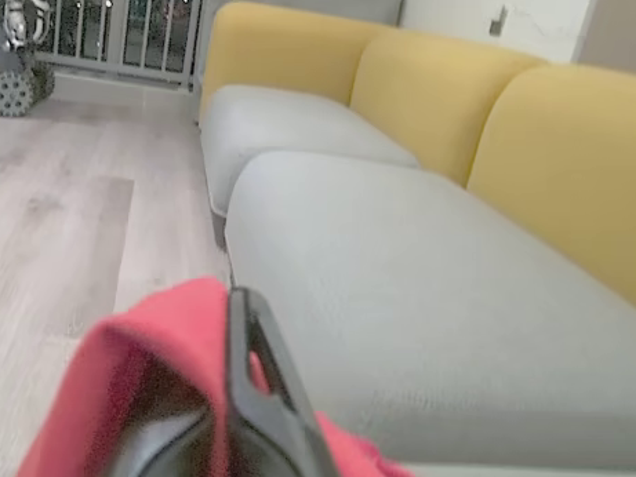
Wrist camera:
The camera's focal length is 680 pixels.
Find the real distance, not the image one, between the spot at <450, 235> and the spot at <221, 230>. Roughly is fine. Reply in plain English.
Answer: Just about 0.9 m.
Along the camera's viewing axis, how much farther is the spot at <131, 25> than the spot at <450, 235>? Roughly is fine. Reply in plain English.
Answer: About 2.5 m further away.
Which is nearer to the camera, would you say: the spot at <221, 230> or the spot at <418, 257>? Reply in plain English.
Answer: The spot at <418, 257> is nearer the lens.
How far is the spot at <491, 64> from me, looking through this camera? Roughly is fine. Reply in plain English.
Answer: That's 1.9 m.
i need the depth for the spot at <599, 128>
Roughly is fine. Reply in plain English.
Answer: It's 1.4 m away.
Find the distance between the spot at <444, 82> and the camera. Roughly is fine. Reply in plain English.
Answer: The camera is 2.1 m from the spot at <444, 82>.
Compute the norm of the vector from the spot at <491, 64> to the spot at <418, 257>. Roughly is fine. Reply in plain English.
Answer: 1.0 m
